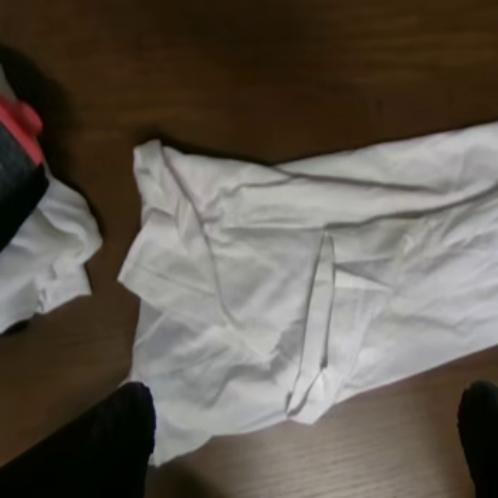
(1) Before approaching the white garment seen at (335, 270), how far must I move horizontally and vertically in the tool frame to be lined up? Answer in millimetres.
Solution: 24 mm right, then 122 mm down
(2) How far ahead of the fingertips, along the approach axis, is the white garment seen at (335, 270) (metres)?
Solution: about 0.274 m
